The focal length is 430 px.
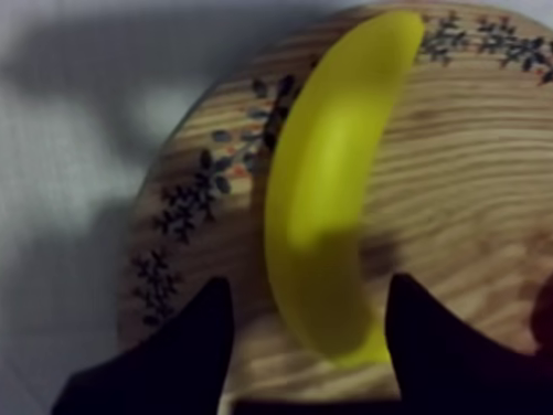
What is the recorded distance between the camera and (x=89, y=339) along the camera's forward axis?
0.19 m

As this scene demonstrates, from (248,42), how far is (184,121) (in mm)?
46

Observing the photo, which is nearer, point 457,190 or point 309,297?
point 309,297

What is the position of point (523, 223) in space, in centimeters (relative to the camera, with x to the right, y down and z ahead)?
(12.8, 0.8, 19.5)

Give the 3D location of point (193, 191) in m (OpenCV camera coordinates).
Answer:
(-0.033, -0.006, 0.168)

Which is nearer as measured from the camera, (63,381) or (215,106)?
(215,106)

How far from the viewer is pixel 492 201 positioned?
190 mm

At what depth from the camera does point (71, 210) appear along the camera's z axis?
17.9cm

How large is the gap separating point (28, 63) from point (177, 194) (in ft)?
0.32

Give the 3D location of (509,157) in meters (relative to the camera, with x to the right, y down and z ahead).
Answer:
(0.113, -0.025, 0.186)

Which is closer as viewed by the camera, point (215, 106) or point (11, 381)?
point (215, 106)

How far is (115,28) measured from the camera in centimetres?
16.7

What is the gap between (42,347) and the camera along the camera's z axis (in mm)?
189

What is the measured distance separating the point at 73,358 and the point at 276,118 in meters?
0.15

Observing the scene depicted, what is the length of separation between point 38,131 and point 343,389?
0.20 meters

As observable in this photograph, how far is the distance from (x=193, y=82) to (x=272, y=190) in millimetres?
63

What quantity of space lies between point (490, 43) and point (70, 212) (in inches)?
8.13

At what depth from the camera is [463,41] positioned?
0.17 m

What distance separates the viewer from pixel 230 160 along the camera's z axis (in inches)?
6.57

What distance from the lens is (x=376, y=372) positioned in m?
0.20

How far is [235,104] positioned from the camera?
0.16 meters
